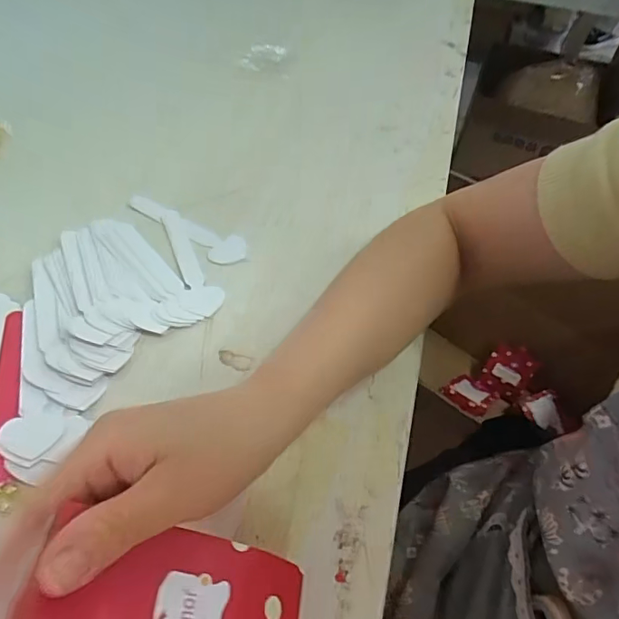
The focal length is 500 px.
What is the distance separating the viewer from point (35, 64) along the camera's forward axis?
2.684 ft

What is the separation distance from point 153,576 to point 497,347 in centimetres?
102.5

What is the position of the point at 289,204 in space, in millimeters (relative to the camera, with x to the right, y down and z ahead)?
(-19, -96, 461)

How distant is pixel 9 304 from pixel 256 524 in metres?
0.25

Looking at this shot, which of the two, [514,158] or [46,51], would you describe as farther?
[514,158]

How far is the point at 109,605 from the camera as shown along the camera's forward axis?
0.19m

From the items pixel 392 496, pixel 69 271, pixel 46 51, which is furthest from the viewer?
pixel 46 51

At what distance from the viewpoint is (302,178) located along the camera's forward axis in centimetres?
47.7

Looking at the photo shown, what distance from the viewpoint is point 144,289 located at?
1.291 feet

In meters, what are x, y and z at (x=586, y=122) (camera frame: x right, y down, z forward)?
(0.688, -0.464, 1.251)

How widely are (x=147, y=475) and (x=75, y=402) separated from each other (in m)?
0.16

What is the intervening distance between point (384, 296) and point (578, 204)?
116mm

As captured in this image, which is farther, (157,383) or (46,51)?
(46,51)

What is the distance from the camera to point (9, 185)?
480mm

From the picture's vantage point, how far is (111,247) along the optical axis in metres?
0.42

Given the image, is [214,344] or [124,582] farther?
[214,344]

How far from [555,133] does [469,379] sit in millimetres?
655

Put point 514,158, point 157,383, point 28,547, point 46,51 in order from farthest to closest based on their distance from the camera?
point 514,158 > point 46,51 > point 157,383 > point 28,547

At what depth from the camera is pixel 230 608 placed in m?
0.21

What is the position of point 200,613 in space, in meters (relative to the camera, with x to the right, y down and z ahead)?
(-0.044, 0.122, 0.203)

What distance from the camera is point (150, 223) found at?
44.4 cm

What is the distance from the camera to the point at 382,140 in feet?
1.78

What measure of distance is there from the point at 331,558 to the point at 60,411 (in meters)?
0.19
